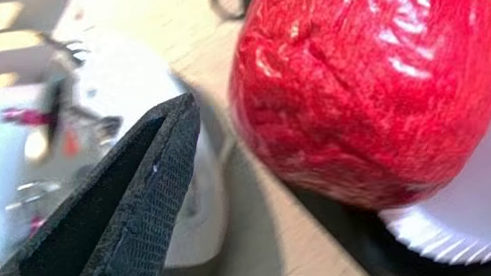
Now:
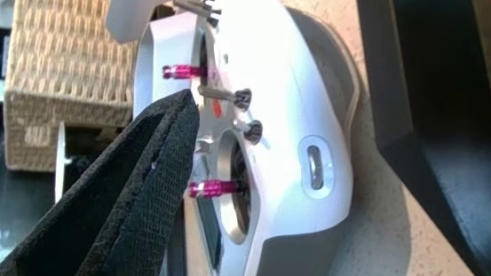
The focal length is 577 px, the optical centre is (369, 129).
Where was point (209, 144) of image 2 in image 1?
[54, 191]
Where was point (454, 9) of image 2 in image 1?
hidden
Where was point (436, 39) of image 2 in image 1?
hidden
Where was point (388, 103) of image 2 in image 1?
hidden
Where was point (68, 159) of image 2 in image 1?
out of view
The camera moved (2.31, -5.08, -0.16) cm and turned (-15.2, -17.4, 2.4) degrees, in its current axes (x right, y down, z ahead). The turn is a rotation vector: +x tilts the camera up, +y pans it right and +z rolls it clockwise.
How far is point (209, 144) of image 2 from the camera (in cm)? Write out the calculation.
Match in image 1: (54, 191)
Lens distortion: small
With the camera's turn undone = (54, 191) rotated by (15.2, 17.4, -2.4) degrees = (254, 46)
Shift in y = 46 − 144 = -98 px
Pixels from centre = 46 − 129 = -83 px
Depth = (focal length × move down − pixels from centre × move ahead) / shift = (577 × (-5.08) − (-83) × (-0.16)) / (-98) = (-2931.16 − 13.28) / (-98) = -2944.44 / (-98) = 30.0 cm
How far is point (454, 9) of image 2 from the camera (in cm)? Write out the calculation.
Match in image 1: hidden, so can't triangulate
Estimated depth ≈ 21.1 cm
